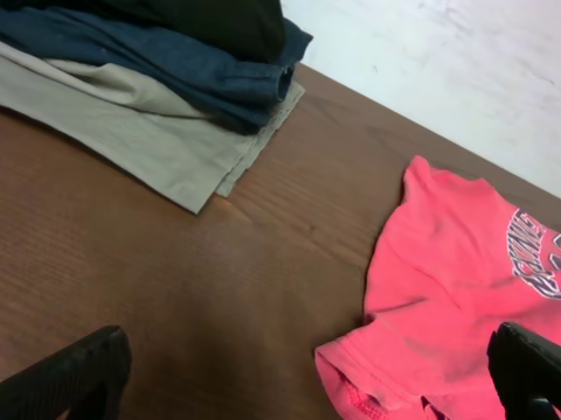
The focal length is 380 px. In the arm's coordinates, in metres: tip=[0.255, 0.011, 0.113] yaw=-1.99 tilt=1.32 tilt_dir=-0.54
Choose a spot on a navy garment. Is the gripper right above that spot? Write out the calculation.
Navy garment: at (234, 88)
Going straight down, the gripper lands: below the image
Error right in the image ≈ -0.038 m
Error up in the image ≈ 0.239 m
Image right, in the arm's axes = (cos(yaw), sin(yaw)) = (cos(-1.99), sin(-1.99)) = (-0.407, -0.913)
Image up, in the arm's axes = (-sin(yaw), cos(yaw)) = (0.913, -0.407)
Move = error right × image right + error up × image up = -0.038 × (-0.407, -0.913) + 0.239 × (0.913, -0.407) = (0.234, -0.063) m
Goal = tip + move = (0.255, 0.011) + (0.234, -0.063) = (0.489, -0.052) m
Length of the move = √(0.234² + (-0.063)²) = 0.242 m
Lined up (within 0.02 m)? 0.242 ≥ 0.02, so no
